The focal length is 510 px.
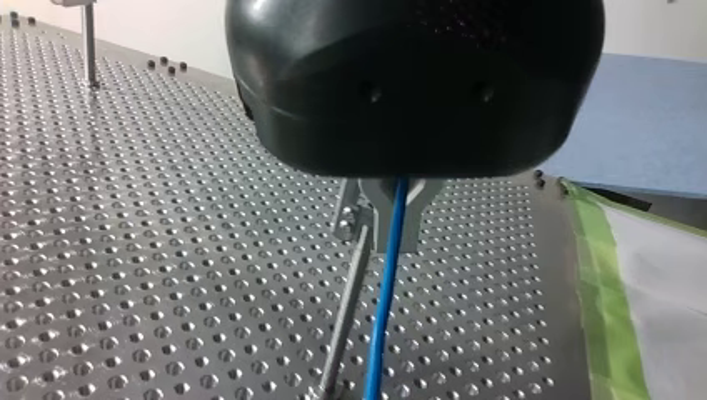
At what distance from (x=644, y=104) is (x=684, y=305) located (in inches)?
19.22

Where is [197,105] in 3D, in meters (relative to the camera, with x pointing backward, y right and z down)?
(-0.597, -0.190, -0.129)

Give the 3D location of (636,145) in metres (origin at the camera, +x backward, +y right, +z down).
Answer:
(-0.723, 0.393, -0.099)

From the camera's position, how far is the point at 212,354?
0.285 metres

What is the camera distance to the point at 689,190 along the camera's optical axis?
0.629m

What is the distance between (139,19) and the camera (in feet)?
2.703

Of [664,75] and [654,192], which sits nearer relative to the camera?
[654,192]

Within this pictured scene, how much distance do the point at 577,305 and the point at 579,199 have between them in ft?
0.787

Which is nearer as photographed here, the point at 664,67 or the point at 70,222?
the point at 70,222

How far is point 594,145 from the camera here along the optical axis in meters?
0.727

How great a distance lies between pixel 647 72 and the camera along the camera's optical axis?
93.9 centimetres

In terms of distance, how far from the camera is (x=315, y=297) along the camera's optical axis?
0.348 meters

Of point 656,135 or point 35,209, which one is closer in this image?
point 35,209

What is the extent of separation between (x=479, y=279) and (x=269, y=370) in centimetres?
20.1

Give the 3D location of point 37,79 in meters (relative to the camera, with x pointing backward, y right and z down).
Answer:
(-0.559, -0.355, -0.151)

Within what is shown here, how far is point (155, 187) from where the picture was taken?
42.4 centimetres

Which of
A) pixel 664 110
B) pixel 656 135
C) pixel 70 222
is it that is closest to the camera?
pixel 70 222

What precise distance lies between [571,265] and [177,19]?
715 mm

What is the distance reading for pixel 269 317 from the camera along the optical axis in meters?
0.320

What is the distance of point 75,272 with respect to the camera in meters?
0.317

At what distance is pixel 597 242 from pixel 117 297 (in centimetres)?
44.6

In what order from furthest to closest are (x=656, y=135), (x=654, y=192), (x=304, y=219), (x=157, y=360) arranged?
(x=656, y=135) → (x=654, y=192) → (x=304, y=219) → (x=157, y=360)

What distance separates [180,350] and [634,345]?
32.2 centimetres
